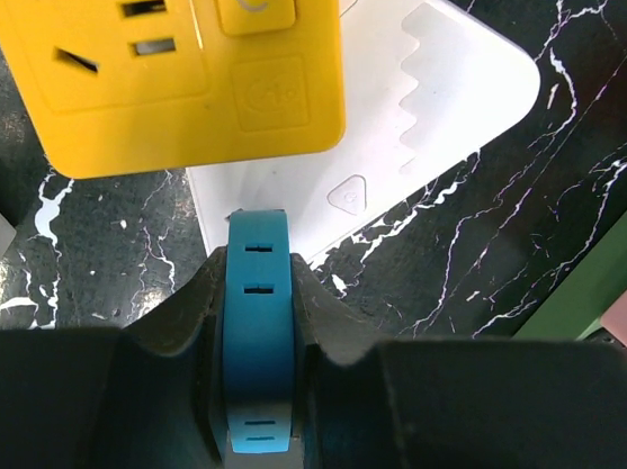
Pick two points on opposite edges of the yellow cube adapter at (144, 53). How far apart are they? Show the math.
True size ≈ 6.6 cm
Endpoints: (5, 53), (339, 53)
Size in pixels = 339 − 5 = 334 px
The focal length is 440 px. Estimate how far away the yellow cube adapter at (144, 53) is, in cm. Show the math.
Distance from the camera = focal length × true size / size in pixels = 440 × 6.6 / 334 = 8.7 cm
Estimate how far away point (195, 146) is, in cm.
9.6
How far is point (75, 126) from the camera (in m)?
0.094
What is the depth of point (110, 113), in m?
0.092
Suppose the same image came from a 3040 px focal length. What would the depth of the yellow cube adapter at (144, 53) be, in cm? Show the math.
Distance from the camera = focal length × true size / size in pixels = 3040 × 6.6 / 334 = 60.1 cm
